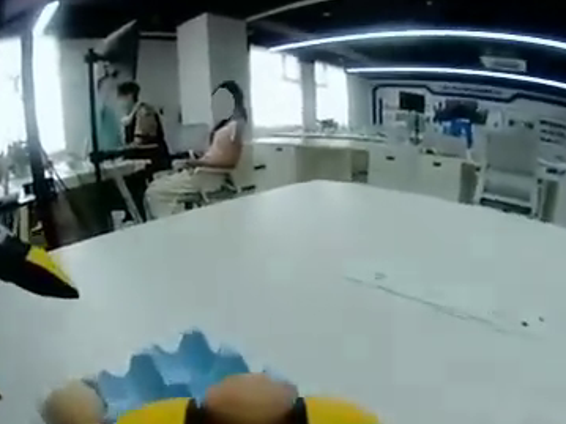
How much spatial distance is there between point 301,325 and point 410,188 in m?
2.388

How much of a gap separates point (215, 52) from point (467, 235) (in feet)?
13.497

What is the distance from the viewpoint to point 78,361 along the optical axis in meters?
0.236

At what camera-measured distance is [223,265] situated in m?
0.456

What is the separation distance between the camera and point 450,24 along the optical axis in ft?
12.171

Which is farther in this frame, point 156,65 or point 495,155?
point 156,65

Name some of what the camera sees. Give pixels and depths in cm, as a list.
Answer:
- egg (246, 420): 9.6 cm

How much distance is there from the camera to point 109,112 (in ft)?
5.189

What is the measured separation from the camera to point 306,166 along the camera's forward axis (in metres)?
3.202

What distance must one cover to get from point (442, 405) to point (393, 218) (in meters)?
0.517

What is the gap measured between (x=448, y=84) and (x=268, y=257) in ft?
22.603

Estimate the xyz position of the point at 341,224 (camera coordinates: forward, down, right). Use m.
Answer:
(0.637, 0.023, 0.114)

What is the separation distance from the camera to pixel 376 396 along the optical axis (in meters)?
0.217

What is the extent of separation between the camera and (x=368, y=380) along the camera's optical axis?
0.234 m

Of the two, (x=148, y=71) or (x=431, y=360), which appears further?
(x=148, y=71)

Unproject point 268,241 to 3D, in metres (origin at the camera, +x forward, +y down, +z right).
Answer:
(0.544, 0.049, -0.023)

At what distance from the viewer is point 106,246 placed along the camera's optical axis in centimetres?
52.7

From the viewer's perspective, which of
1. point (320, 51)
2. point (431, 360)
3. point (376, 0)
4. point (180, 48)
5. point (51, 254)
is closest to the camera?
point (431, 360)
